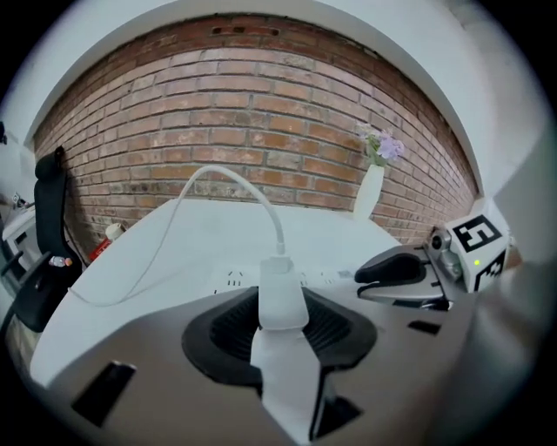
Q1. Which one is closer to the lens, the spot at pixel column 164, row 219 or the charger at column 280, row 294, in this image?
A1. The charger at column 280, row 294

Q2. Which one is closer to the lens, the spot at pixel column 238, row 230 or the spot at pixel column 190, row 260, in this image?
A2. The spot at pixel column 190, row 260

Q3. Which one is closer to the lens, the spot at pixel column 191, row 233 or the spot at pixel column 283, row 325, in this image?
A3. The spot at pixel column 283, row 325

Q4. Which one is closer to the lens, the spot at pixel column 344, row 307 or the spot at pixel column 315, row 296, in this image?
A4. The spot at pixel column 344, row 307

